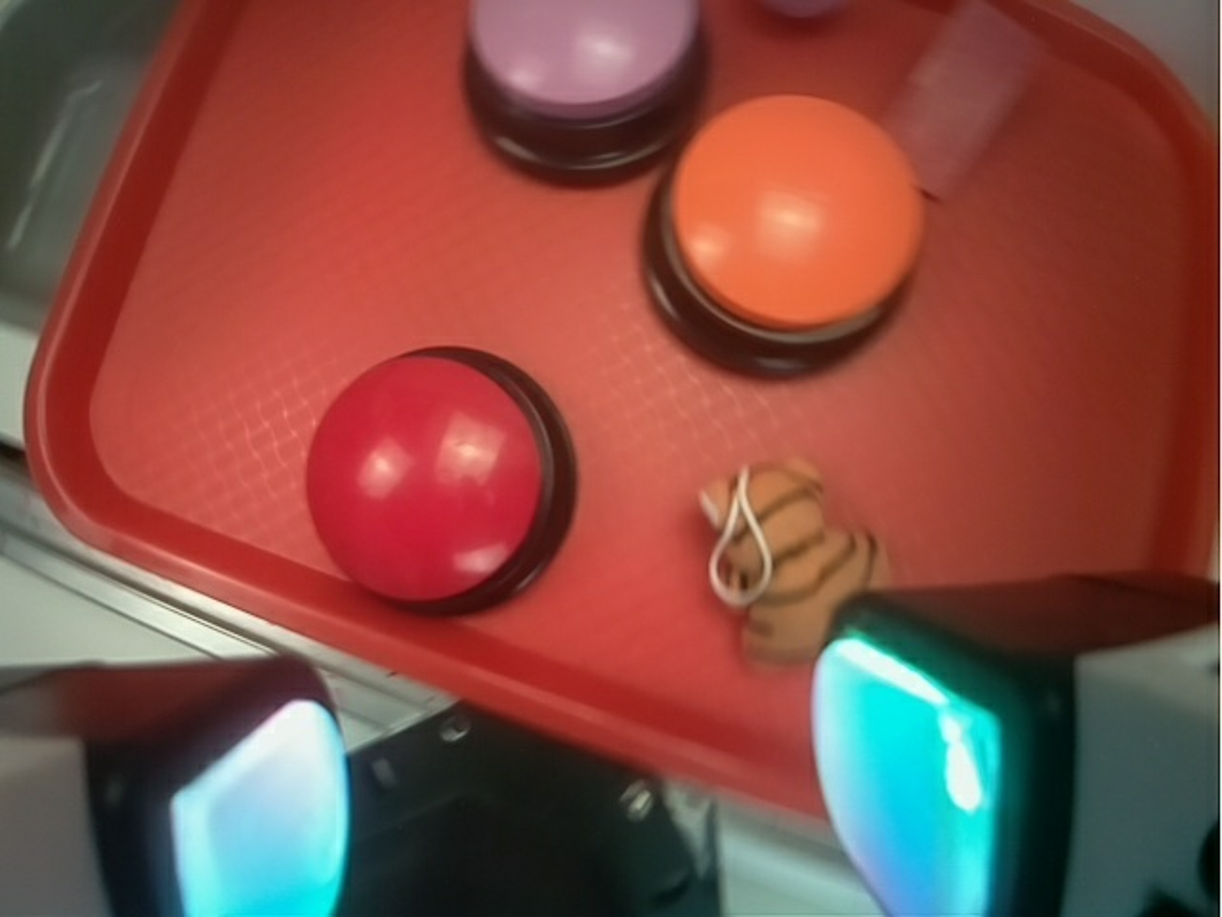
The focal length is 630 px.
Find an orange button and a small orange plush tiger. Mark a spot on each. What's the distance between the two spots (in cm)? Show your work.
Orange button: at (795, 199), depth ≈ 17.2 cm
Small orange plush tiger: at (783, 568), depth ≈ 16.9 cm
Gap in the image plane ≈ 10.2 cm
Depth gap = 17.2 − 16.9 = 0.3 cm
Total distance = √(gap in the image plane² + depth gap²) = √(10.2² + 0.3²) = 10.2 cm
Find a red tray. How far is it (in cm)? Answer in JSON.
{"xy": [302, 220], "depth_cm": 22.4}
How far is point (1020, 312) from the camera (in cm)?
20.2
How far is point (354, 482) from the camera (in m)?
0.18
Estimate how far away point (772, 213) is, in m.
0.17
